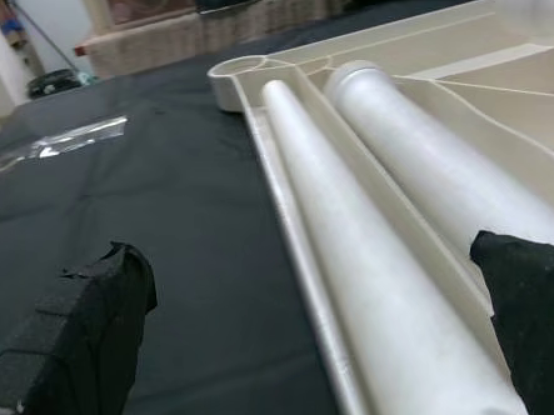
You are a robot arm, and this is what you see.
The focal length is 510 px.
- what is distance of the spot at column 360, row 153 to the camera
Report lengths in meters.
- 0.258 meters.
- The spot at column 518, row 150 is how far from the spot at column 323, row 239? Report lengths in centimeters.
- 11.3 centimeters.
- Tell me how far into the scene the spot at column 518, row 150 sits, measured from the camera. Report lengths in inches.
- 9.6 inches.
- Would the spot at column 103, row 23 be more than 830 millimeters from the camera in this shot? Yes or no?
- Yes.
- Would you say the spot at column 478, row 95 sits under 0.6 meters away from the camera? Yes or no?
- Yes.
